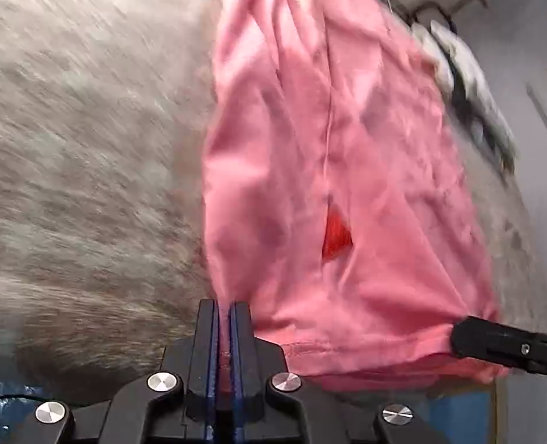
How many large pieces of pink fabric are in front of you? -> There is one large piece of pink fabric.
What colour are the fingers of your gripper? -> Black.
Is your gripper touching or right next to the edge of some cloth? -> Yes, it is.
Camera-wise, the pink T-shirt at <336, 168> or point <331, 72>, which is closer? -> pink T-shirt at <336, 168>
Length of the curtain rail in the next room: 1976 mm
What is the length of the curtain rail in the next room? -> The curtain rail in the next room is 1976 mm long.
